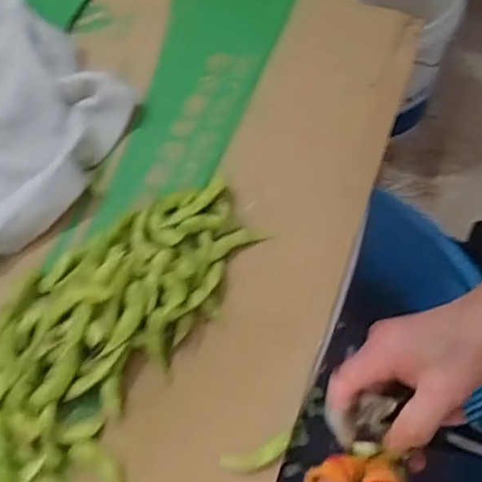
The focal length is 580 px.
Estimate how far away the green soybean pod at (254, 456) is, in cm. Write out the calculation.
Edges: (219, 465), (292, 436)
Actual size ≈ 4.4 cm
Size in pixels = √((292 - 219)² + (465 - 436)²) = 79 px
Distance = focal length × actual size / size in pixels = 580 × 4.4 / 79 = 32.3 cm
